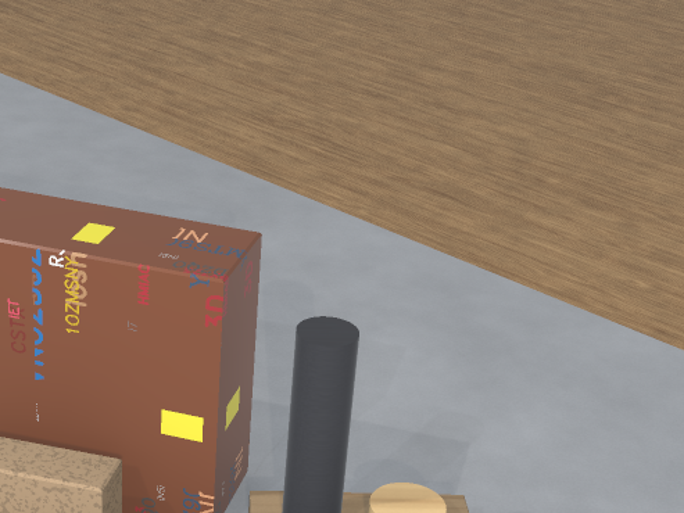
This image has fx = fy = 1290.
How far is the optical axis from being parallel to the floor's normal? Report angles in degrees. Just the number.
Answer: 66
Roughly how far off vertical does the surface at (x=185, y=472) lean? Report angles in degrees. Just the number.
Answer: 0
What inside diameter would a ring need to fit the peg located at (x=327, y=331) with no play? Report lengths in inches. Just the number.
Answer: 0.7
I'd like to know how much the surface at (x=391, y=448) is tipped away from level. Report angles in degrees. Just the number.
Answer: 0
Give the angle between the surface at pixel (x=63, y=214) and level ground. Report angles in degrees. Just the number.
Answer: 0
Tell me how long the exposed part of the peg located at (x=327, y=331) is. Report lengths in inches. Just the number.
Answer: 2.6
